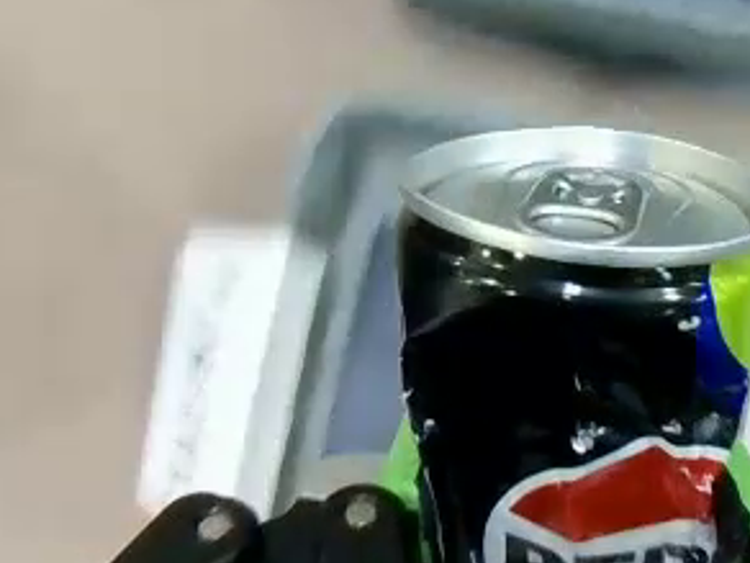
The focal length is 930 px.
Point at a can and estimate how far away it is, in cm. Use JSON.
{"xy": [584, 268], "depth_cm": 10.8}
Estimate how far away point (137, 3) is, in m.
0.50
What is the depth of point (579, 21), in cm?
42.2
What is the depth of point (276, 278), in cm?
36.1
